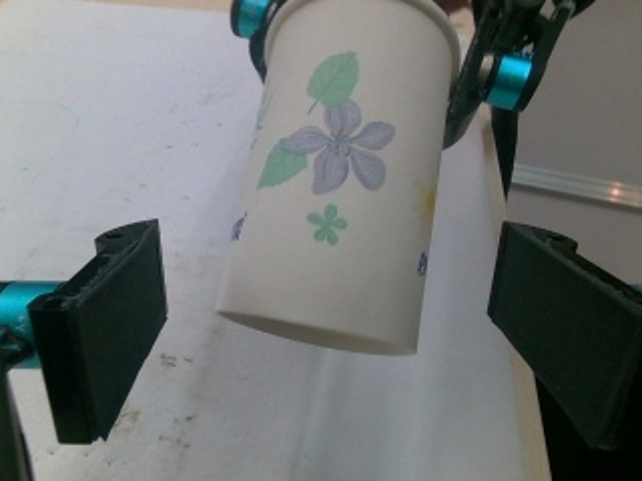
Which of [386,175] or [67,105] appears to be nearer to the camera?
[386,175]

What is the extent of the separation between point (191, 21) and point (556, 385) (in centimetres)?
46.9

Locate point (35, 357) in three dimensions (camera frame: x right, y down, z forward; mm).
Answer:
(-48, 20, 70)

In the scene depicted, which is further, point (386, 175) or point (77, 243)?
point (77, 243)

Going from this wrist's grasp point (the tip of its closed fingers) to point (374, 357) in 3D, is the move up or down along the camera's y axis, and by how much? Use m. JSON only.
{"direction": "down", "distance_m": 0.050}

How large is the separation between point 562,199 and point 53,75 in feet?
3.66

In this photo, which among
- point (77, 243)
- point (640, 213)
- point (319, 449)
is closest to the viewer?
point (319, 449)

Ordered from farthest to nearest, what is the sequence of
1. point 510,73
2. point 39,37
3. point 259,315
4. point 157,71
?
point 39,37, point 157,71, point 510,73, point 259,315

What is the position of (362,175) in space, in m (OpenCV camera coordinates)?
(0.009, -0.015, 0.102)

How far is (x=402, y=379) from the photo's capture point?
20.8 cm

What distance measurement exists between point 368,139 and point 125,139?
26.2 centimetres

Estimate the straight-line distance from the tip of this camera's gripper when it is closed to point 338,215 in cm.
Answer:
2.0

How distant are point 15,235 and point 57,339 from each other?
23.2cm

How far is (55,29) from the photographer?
0.41m

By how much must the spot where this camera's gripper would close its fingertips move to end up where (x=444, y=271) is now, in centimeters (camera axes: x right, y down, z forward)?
(6.8, 1.0, 13.6)

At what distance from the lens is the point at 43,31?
16.22 inches

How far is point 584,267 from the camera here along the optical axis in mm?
81

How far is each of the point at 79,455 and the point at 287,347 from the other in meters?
0.10

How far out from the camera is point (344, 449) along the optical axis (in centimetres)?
18.6

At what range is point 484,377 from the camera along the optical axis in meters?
0.21

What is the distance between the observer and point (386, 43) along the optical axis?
0.363ft

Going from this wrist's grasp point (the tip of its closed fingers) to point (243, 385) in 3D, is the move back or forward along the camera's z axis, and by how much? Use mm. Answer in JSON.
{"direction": "forward", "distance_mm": 86}

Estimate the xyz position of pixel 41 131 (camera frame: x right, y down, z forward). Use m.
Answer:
(-0.210, -0.082, 0.311)

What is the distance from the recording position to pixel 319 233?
98 millimetres

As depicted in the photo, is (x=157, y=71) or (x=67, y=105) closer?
(x=67, y=105)

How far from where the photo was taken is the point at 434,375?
0.689 ft
